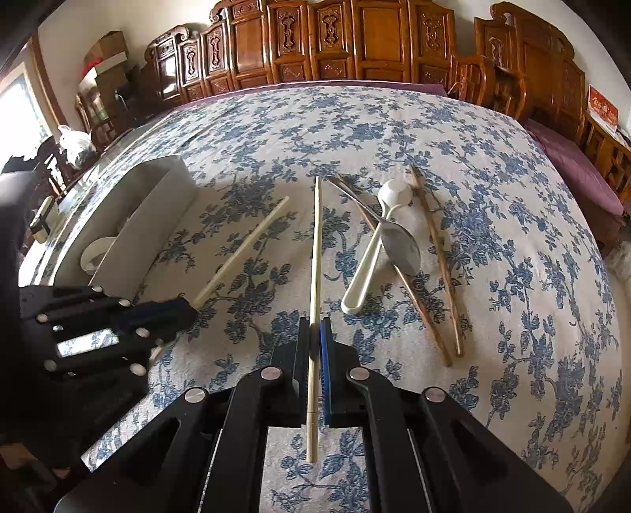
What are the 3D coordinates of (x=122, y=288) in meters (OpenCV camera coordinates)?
(-0.180, 0.021, 0.176)

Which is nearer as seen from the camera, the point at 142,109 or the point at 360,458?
the point at 360,458

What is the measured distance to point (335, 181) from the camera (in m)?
0.240

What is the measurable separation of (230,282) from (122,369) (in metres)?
0.116

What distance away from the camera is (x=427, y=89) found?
736 mm

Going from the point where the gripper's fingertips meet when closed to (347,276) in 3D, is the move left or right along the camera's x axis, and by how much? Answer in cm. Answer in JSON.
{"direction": "right", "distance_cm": 2.3}

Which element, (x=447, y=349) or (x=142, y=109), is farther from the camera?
(x=142, y=109)

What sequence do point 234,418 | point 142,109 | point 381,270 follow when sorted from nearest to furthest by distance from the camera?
point 234,418
point 381,270
point 142,109

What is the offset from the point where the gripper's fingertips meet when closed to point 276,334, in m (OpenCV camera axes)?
(-0.026, 0.009, 0.029)

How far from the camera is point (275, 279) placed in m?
0.184

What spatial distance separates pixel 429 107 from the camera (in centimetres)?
36.3

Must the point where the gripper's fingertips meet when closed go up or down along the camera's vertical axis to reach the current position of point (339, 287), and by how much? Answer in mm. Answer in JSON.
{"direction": "up", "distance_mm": 21}

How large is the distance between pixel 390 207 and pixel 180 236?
210 mm

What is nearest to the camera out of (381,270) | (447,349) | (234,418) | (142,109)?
(234,418)

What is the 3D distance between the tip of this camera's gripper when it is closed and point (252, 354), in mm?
53

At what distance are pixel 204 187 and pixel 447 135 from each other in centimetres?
35.5

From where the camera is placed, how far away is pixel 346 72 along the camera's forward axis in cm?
89.5

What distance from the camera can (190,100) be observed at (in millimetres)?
1199

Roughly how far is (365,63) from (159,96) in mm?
1494

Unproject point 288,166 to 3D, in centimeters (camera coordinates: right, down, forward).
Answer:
(-3.0, -11.8, 27.2)

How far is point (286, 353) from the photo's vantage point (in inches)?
3.71

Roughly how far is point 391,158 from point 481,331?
216 mm

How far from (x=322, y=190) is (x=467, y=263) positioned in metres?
0.154

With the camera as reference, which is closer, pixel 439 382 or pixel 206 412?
pixel 206 412

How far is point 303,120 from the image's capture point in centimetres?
35.7

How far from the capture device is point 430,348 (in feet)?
0.453

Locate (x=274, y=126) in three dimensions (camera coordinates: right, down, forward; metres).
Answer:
(-0.067, -0.236, 0.358)
